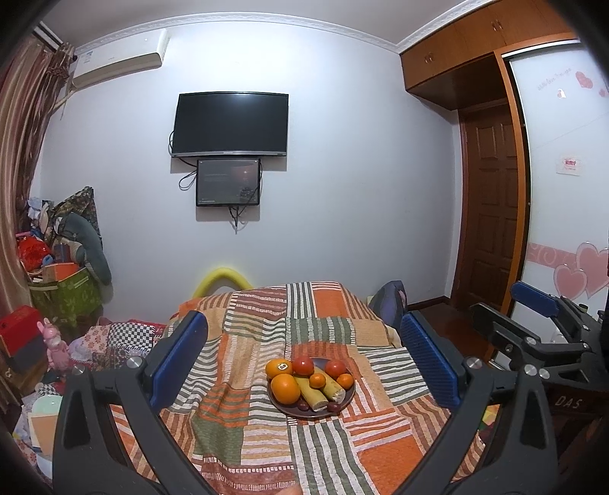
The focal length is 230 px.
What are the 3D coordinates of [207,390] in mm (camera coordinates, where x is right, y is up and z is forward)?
(-215, -316, 408)

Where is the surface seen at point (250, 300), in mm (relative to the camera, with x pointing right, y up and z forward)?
(-192, -190, 785)

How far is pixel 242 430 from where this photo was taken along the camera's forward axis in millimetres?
326

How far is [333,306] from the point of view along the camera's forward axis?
0.820m

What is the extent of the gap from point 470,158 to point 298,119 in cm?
164.5

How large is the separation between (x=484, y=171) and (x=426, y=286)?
1.239 m

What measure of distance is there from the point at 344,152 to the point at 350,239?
63.1cm

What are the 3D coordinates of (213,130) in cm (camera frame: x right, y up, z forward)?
(-55.9, 70.5, 122.5)

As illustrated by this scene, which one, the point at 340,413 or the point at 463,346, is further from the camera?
the point at 463,346

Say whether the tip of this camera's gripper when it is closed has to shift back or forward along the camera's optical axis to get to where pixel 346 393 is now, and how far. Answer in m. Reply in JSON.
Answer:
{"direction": "forward", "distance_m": 0.294}

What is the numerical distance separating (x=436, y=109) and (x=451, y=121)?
245mm

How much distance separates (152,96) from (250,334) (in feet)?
5.315

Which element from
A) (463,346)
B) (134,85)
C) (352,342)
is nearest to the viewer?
(352,342)

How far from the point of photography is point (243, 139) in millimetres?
1291

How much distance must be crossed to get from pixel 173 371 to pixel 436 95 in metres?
2.357

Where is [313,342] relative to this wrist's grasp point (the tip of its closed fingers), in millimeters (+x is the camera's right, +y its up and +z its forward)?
(22, -239, 494)

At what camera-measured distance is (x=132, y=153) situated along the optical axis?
3.748 ft

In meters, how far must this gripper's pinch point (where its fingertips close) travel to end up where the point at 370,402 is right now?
0.422

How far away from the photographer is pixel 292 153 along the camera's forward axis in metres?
1.458

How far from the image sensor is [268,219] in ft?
4.916

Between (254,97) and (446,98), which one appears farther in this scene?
(446,98)

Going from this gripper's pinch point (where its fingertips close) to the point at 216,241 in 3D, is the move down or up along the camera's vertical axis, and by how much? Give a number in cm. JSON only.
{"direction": "up", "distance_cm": 6.2}

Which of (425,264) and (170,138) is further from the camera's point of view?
(425,264)

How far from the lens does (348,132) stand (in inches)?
60.47

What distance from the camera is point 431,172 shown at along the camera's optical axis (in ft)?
5.947

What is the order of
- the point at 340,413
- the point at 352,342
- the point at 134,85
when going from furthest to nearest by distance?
the point at 134,85 > the point at 352,342 > the point at 340,413

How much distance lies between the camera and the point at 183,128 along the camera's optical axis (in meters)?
1.165
